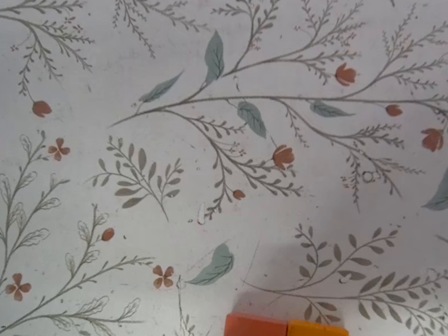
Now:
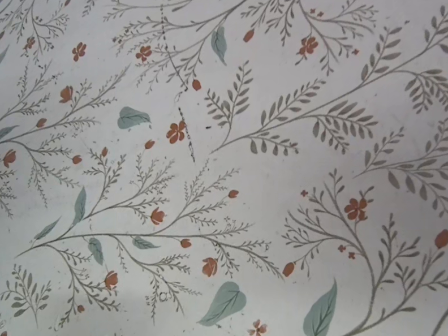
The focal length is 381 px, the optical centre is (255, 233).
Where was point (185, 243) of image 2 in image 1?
[393, 110]
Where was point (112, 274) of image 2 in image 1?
[284, 149]
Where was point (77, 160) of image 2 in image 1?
out of view
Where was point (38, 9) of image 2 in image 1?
out of view
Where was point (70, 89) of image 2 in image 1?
out of view
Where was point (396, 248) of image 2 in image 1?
out of view
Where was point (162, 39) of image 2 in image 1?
out of view
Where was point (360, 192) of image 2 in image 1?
out of view
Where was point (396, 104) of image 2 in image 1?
out of view
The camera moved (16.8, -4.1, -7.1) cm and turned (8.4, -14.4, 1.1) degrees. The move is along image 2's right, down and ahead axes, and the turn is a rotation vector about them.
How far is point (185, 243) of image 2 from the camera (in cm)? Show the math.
Same point in image 1: (393, 110)
Lens distortion: small, but non-square pixels can throw off triangulation
Depth by eye: about 25.5 cm
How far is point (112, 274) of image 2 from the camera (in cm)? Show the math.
Same point in image 1: (284, 149)
Lens distortion: small, but non-square pixels can throw off triangulation
Depth by eye: about 27.0 cm
